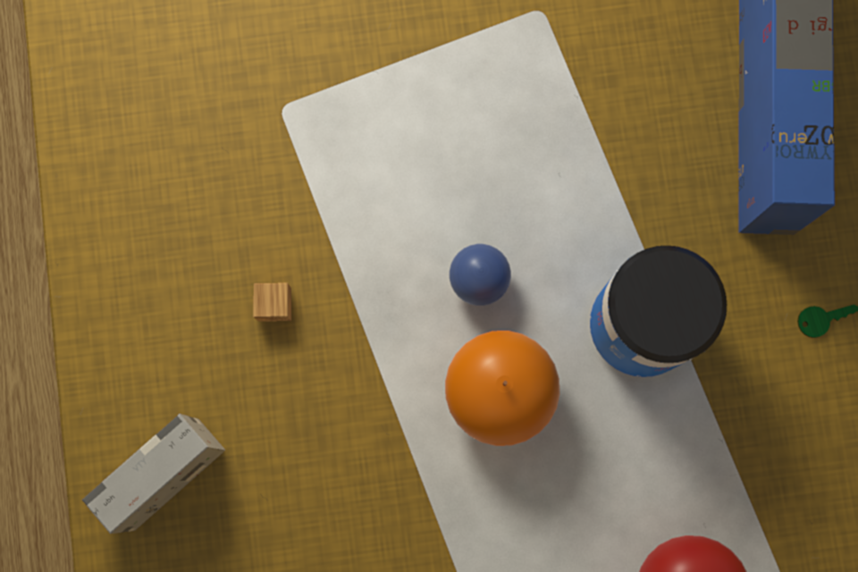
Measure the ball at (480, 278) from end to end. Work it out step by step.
Physical size ≈ 4.1 cm
Endpoints: (480, 244), (480, 305)
Apparent size = 305 - 244 = 61 px
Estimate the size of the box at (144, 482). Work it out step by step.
Physical size ≈ 9.0 cm
Endpoints: (101, 521), (206, 428)
Apparent size = √((206 - 101)² + (521 - 428)²) = 140 px
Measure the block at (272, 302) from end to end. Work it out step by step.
Physical size ≈ 2.5 cm
Endpoints: (272, 283), (272, 320)
Apparent size = 320 - 283 = 37 px
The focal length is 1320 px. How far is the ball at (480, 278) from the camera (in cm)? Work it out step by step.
Distance = focal length · physical size / apparent size = 1320 · 4.1 / 61 = 88.7 cm
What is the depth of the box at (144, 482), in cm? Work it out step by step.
Distance = focal length · physical size / apparent size = 1320 · 9.0 / 140 = 84.9 cm
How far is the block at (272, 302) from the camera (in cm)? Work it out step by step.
Distance = focal length · physical size / apparent size = 1320 · 2.5 / 37 = 89.2 cm
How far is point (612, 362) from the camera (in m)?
0.90
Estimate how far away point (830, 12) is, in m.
0.85
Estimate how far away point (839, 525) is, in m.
0.90
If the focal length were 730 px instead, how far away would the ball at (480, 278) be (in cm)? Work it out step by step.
Distance = focal length · physical size / apparent size = 730 · 4.1 / 61 = 49.1 cm
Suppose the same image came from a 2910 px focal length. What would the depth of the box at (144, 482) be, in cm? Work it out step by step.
Distance = focal length · physical size / apparent size = 2910 · 9.0 / 140 = 187.1 cm
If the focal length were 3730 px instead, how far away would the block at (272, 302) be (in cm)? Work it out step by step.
Distance = focal length · physical size / apparent size = 3730 · 2.5 / 37 = 252.0 cm
